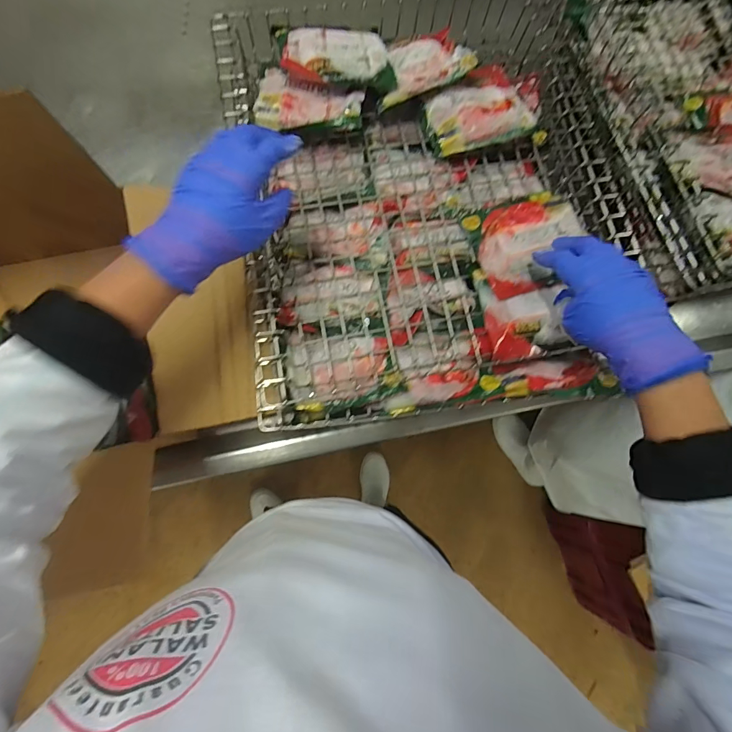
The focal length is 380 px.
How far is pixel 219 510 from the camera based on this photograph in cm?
119.5

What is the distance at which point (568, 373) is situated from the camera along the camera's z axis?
17.47 inches

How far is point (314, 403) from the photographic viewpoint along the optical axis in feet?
1.467

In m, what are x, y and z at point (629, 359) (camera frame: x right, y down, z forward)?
(0.220, -0.005, 0.323)

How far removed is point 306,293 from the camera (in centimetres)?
46.2

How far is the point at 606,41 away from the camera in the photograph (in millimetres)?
558

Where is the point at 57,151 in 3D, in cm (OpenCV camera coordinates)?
(-30.6, -21.2, 37.2)

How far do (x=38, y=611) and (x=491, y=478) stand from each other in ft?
4.097

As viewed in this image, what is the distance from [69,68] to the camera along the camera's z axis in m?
0.622

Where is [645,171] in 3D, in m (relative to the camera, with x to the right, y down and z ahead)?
(0.372, -0.259, 0.514)

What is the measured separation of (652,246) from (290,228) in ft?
1.631

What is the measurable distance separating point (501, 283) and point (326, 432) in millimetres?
287

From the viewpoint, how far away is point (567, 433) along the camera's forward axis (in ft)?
3.162

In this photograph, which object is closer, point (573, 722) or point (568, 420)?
point (573, 722)

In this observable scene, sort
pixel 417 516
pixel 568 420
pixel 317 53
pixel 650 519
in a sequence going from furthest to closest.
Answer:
pixel 417 516 → pixel 568 420 → pixel 317 53 → pixel 650 519

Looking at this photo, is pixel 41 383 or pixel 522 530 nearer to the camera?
pixel 41 383

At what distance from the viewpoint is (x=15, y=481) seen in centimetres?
22.7

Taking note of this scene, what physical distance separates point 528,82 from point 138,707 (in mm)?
742

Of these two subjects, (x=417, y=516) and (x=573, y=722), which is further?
(x=417, y=516)

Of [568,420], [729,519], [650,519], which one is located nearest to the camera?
[729,519]

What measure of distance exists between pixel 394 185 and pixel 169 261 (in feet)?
1.088

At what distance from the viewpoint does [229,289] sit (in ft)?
1.470

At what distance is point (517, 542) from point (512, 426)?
383 mm
